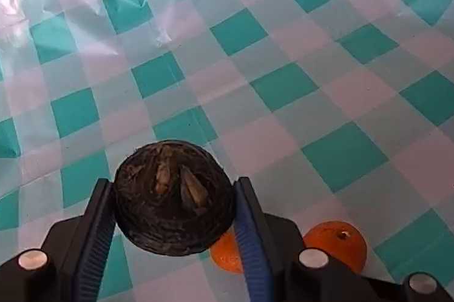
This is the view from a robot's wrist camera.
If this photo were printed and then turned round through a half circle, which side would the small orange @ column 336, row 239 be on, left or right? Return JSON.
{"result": "left"}

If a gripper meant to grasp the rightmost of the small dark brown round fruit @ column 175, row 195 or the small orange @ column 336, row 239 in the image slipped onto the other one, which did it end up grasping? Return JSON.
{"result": "the small dark brown round fruit"}

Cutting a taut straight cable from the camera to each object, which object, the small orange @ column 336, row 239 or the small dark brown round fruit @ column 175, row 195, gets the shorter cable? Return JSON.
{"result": "the small dark brown round fruit"}

